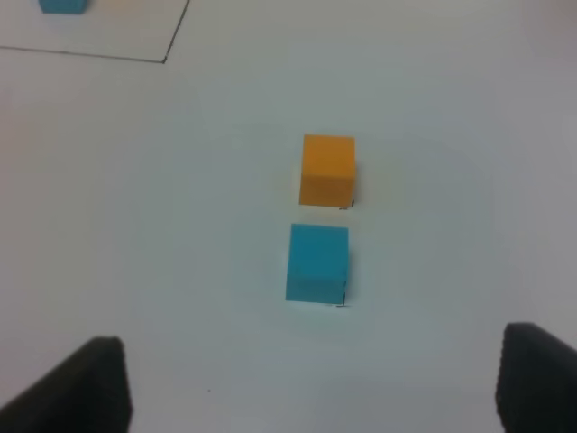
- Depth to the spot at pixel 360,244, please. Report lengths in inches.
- about 16.7 inches
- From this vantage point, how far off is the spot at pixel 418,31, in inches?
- about 22.4 inches
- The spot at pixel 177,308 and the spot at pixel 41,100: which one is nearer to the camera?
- the spot at pixel 177,308
